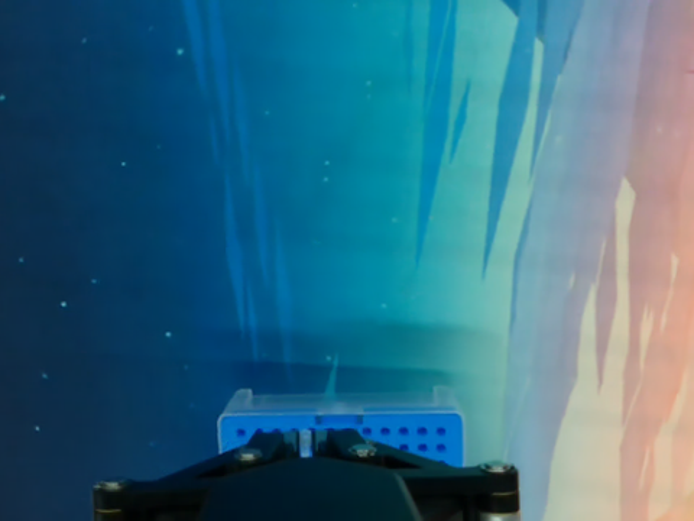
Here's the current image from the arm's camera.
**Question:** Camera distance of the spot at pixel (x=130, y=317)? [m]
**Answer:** 0.352m.

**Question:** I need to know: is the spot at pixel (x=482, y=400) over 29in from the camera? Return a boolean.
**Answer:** False

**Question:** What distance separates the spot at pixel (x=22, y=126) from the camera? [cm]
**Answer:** 33.2cm.

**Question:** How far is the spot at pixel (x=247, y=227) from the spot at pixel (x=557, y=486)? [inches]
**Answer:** 8.7in.

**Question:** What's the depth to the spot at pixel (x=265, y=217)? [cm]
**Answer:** 33.8cm.

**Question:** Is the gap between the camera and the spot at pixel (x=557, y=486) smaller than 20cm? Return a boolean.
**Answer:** False

